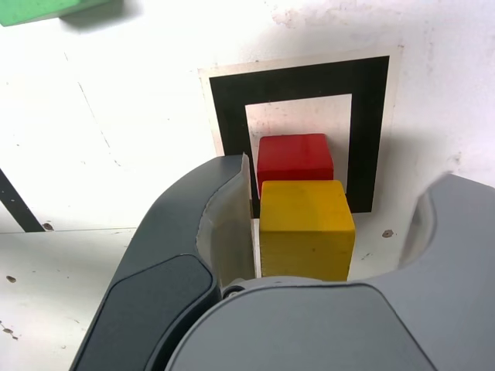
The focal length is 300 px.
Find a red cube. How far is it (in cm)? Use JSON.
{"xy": [295, 158], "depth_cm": 16.4}
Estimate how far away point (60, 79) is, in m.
0.179
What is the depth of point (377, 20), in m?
0.148
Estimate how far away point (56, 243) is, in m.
0.266
